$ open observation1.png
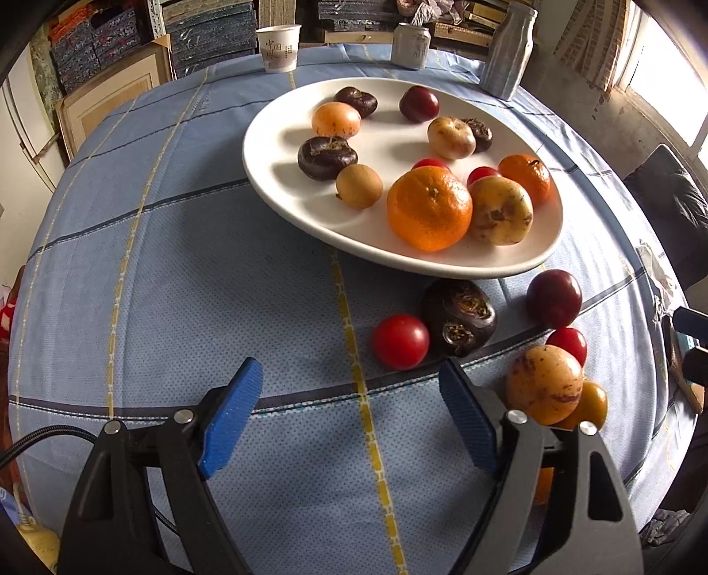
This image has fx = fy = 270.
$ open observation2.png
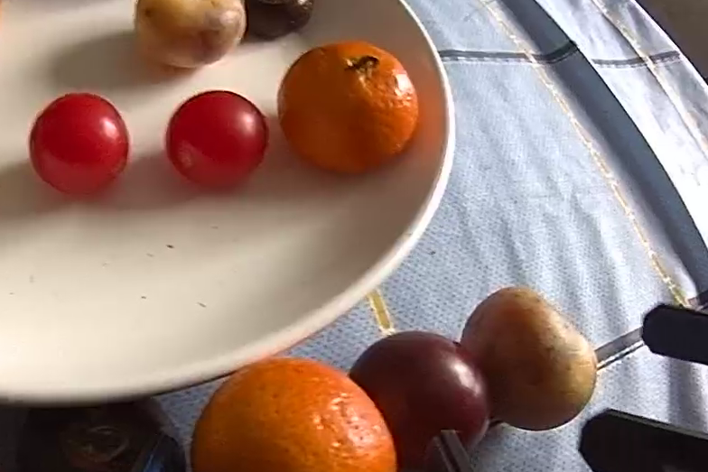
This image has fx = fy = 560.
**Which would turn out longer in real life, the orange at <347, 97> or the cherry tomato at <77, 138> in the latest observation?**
the orange

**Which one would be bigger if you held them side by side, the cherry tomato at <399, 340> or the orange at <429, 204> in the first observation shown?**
the orange

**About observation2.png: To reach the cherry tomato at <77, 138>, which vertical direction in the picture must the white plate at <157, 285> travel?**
up

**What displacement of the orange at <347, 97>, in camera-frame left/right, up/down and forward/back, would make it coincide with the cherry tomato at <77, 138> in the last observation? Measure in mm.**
left 77 millimeters, down 15 millimeters and back 15 millimeters

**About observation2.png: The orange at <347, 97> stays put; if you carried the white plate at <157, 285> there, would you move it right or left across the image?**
right

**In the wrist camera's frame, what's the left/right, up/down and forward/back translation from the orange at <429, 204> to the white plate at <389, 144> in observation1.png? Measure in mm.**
left 4 millimeters, up 84 millimeters and forward 85 millimeters

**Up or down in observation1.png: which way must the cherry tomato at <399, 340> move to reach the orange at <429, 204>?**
up

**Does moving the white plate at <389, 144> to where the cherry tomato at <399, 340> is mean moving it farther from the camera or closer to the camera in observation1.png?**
closer

